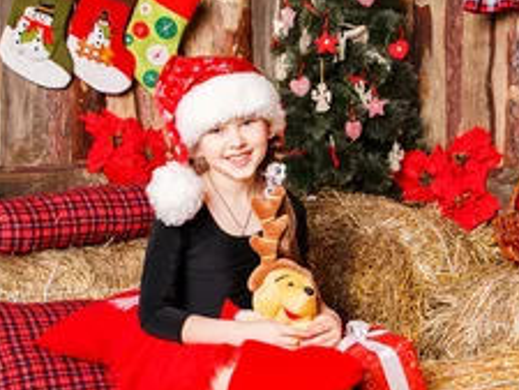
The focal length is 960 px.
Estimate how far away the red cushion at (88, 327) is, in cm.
289.3
